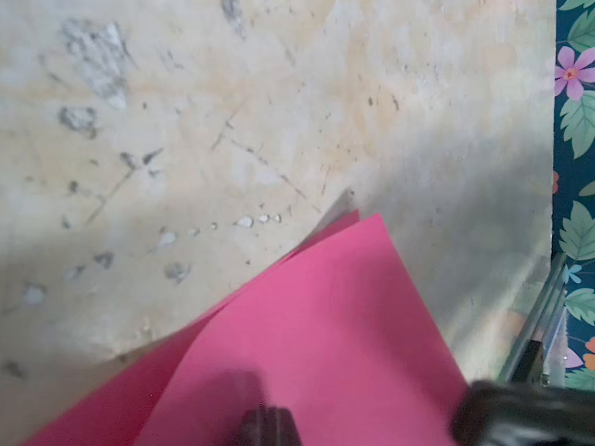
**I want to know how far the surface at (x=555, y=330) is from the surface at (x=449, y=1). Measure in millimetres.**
About 399 millimetres.

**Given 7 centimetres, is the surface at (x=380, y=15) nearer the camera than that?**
No.

